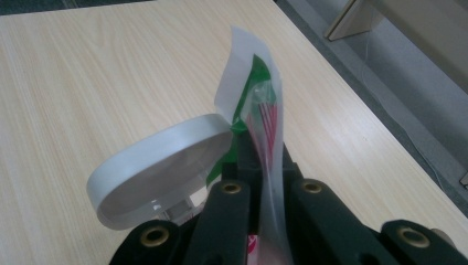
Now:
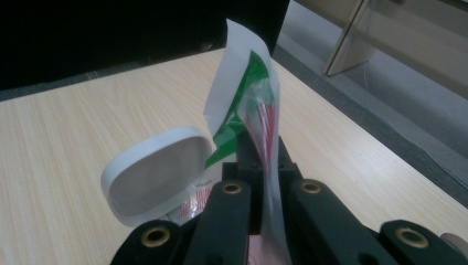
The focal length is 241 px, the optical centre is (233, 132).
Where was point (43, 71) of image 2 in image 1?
out of view
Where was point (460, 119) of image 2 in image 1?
[444, 104]
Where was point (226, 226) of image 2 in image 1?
on the gripper
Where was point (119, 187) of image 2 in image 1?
[114, 197]
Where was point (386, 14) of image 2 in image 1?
out of view
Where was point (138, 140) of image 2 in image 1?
[126, 96]
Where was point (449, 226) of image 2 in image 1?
[438, 222]
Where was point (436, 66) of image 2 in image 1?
[441, 48]
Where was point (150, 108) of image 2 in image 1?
[142, 57]
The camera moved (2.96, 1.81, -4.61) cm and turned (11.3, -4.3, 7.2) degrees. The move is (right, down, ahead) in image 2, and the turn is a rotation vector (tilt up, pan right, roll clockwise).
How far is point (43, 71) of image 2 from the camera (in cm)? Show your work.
Match in image 1: out of view, so can't triangulate
Depth ≈ 42.6 cm
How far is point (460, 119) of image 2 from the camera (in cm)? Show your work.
Match in image 1: (444, 104)
Lens distortion: small
Without the rotation = (444, 104) rotated by (-11.3, 4.3, -7.2) degrees = (472, 122)
Shift in x = 472 - 460 = 12 px
Pixels from centre = 472 - 233 = 239 px
Depth = (focal length * move right - pixels from centre * move ahead) / shift = (241 * 2.96 - 239 * (-4.61)) / 12 = (713.36 - (-1101.79)) / 12 = 1815.15 / 12 = 151.3 cm
